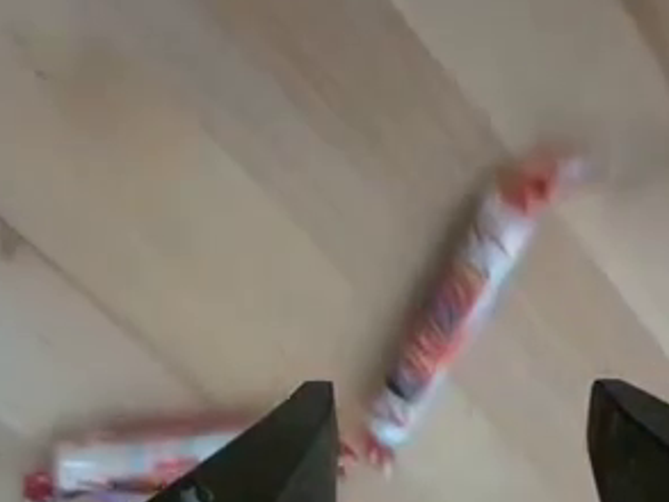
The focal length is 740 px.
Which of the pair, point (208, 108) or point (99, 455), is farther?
point (99, 455)

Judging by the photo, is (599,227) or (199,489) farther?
(599,227)

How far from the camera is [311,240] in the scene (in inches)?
6.32

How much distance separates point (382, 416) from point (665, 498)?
0.095 meters

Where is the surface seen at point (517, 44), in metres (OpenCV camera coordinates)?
(0.035, -0.039, 0.139)

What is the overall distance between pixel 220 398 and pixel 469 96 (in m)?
0.092

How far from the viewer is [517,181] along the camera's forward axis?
0.151 metres

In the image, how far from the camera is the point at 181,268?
0.543 feet

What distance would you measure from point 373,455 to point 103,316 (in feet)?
0.234

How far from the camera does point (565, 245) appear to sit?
6.18 inches

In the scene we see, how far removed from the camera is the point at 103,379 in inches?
7.10

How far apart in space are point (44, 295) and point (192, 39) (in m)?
0.067

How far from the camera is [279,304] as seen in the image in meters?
0.168

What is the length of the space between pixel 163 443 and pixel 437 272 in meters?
0.077

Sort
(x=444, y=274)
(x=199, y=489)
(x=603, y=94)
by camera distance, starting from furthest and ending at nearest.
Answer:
1. (x=444, y=274)
2. (x=603, y=94)
3. (x=199, y=489)

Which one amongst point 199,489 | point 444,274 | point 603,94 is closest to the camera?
point 199,489

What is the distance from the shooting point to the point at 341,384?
177 mm

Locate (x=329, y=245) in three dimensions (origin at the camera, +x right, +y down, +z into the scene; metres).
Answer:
(-0.001, -0.001, 0.160)

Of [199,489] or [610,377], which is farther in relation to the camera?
[610,377]

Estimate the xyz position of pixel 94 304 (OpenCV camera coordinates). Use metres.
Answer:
(-0.053, 0.012, 0.171)

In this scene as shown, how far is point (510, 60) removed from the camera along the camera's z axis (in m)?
0.140

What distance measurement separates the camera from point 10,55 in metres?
0.147
